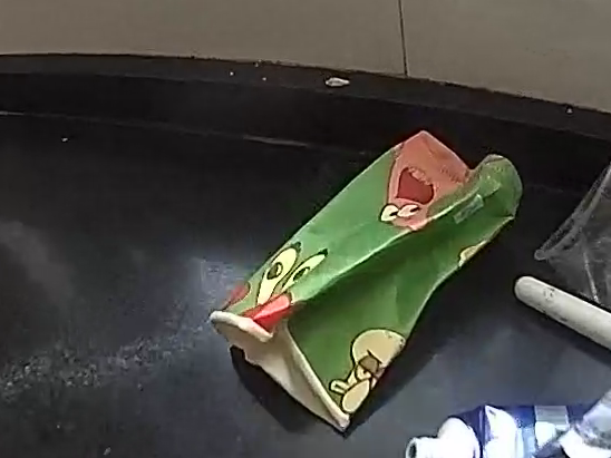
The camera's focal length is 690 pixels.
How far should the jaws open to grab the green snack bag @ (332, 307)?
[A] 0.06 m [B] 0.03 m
A
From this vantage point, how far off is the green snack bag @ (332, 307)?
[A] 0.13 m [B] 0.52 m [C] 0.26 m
C
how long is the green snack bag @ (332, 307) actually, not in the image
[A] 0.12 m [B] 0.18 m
A
